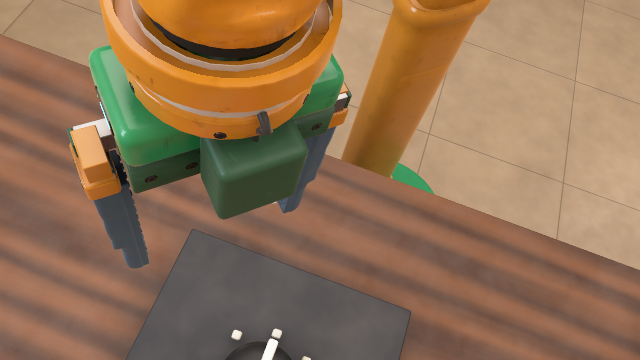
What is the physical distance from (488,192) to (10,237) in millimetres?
1392

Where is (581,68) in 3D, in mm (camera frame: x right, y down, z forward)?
(952, -406, 1975)

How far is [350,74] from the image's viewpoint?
1803 mm

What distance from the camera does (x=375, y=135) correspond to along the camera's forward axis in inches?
42.33

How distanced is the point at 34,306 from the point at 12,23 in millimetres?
1516

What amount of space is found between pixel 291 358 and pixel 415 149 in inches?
50.93

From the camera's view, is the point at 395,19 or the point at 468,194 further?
the point at 468,194

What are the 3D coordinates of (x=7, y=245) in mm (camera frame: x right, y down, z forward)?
(-303, 63, 526)

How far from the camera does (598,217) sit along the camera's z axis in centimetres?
167.2

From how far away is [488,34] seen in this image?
1.990m

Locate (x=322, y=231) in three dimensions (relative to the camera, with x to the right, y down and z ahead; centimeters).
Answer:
(0.3, 5.5, 58.1)

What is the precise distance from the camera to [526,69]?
193.2cm

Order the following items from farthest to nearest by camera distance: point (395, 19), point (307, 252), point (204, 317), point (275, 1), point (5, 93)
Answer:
point (395, 19), point (5, 93), point (307, 252), point (204, 317), point (275, 1)

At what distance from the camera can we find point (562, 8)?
2.120 metres

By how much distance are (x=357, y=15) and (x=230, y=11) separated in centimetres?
189.5

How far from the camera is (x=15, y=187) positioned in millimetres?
555

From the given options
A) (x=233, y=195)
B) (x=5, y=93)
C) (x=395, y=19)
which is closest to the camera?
(x=233, y=195)

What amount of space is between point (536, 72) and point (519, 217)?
605 mm

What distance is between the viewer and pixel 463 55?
6.300 feet

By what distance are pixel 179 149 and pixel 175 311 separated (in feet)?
1.060

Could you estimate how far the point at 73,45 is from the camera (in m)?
1.696

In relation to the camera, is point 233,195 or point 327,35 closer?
point 327,35
